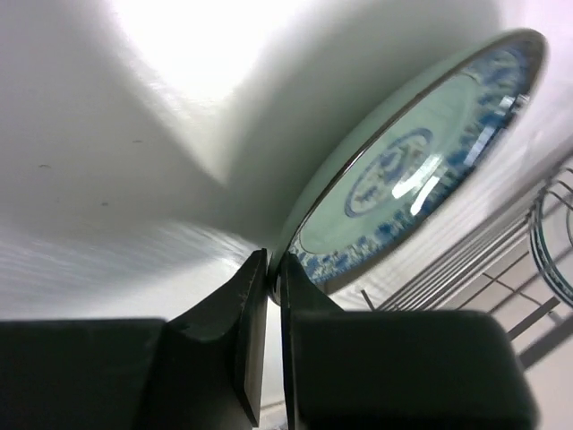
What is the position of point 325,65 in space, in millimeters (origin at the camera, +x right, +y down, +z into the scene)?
(11, -45, 106)

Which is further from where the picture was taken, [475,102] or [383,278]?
[383,278]

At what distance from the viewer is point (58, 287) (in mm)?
108

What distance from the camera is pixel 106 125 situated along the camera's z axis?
3.20 inches

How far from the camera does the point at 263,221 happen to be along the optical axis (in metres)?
0.144

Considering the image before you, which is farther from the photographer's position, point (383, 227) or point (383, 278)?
point (383, 278)

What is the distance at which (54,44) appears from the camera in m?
0.065

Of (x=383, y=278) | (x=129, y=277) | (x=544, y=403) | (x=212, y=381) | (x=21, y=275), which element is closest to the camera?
(x=212, y=381)

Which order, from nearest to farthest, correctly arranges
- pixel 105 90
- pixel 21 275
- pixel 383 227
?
pixel 105 90 < pixel 21 275 < pixel 383 227

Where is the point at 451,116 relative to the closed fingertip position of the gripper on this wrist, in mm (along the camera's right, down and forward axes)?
(80, -63, 9)

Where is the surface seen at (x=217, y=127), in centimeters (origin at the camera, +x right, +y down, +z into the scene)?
(-2.1, -2.5, 10.0)

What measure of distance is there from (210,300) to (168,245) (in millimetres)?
40

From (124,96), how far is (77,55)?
0.040 feet

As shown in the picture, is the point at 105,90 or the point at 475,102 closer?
the point at 105,90

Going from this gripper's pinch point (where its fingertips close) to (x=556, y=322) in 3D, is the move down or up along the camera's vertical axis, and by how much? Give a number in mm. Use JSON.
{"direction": "down", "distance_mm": 272}

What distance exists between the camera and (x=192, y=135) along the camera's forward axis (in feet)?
0.318

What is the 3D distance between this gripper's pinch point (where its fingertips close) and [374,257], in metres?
0.093

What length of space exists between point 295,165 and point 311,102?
0.082ft

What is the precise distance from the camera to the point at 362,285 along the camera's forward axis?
0.295 meters

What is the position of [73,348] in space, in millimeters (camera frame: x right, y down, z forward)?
(-20, 12, 32)

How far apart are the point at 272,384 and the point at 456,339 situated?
1.153 ft

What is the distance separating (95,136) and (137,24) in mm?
27

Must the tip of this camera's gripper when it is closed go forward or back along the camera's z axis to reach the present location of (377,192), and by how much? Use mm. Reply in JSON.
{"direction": "forward", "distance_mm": 25}

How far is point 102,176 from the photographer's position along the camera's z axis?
0.296 feet

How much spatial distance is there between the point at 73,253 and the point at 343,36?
0.332 ft

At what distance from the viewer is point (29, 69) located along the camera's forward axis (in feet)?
0.215

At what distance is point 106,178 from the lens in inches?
3.58
